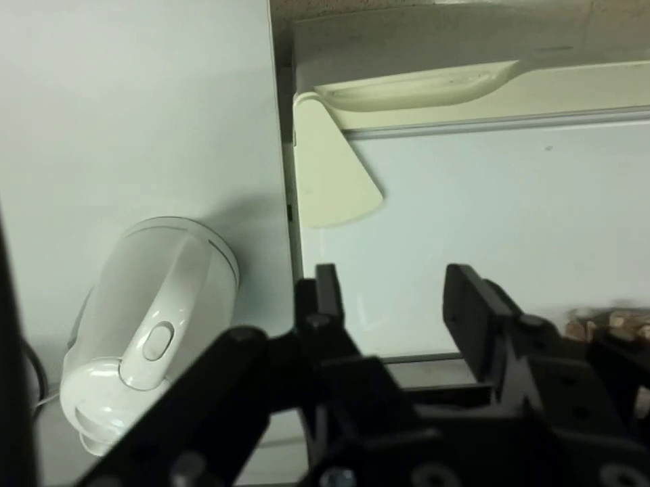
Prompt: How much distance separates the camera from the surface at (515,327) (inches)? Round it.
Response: 5 in

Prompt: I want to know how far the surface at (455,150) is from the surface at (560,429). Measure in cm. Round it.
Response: 34 cm

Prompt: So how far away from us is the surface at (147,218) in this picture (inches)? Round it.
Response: 23 in

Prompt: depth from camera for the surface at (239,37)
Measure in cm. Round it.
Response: 50 cm

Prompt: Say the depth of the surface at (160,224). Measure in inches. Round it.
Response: 22 in

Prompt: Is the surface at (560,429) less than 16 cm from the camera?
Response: yes

